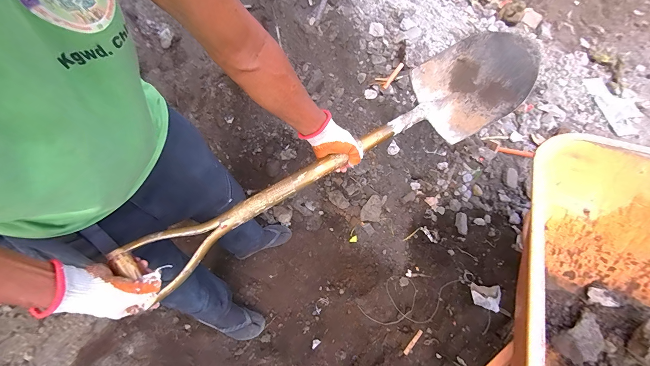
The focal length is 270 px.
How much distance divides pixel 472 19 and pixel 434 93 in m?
1.271

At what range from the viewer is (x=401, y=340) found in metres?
0.924

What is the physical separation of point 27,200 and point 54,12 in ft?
0.555

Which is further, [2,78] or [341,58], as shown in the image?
[341,58]

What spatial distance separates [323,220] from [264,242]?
275 mm

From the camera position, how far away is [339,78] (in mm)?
1409

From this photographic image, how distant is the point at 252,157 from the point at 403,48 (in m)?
0.883

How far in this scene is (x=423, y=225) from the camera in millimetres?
1152

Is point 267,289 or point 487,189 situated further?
point 487,189

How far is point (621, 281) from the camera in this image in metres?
0.699

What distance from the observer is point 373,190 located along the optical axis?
3.975 ft

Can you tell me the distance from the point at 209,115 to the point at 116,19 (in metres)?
1.188

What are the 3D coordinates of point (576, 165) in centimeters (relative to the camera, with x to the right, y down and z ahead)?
(65.1, -4.5, 70.7)

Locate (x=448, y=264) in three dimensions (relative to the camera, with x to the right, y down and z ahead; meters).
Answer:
(0.471, 0.312, 1.042)

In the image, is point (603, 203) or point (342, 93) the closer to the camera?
point (603, 203)

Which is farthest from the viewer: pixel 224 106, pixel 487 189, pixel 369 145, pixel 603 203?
pixel 224 106

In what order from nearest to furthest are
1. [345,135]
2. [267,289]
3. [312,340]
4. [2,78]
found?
[2,78], [345,135], [312,340], [267,289]

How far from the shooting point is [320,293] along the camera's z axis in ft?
3.390

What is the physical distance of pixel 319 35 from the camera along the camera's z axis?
1.399 metres

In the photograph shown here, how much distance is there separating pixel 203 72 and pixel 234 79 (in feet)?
3.708

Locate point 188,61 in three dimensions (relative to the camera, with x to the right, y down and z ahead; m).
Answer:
(-0.664, -0.592, 1.331)

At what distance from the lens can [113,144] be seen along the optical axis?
316 millimetres

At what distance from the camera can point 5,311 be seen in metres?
0.937
